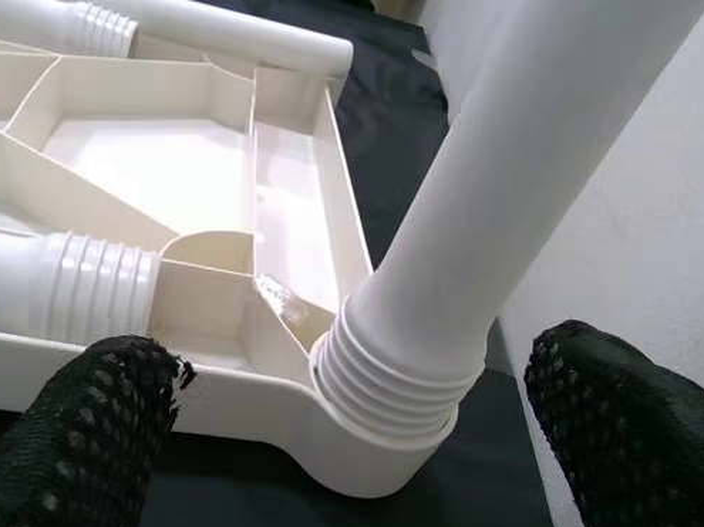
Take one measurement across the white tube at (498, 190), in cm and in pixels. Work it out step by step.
Real span ≈ 3.3 cm
Edges: (438, 153), (555, 225)
Span in the image = √((555 - 438)² + (225 - 153)²) = 137 px
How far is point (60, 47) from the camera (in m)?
0.309
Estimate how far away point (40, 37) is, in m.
0.302
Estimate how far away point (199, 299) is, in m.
0.207
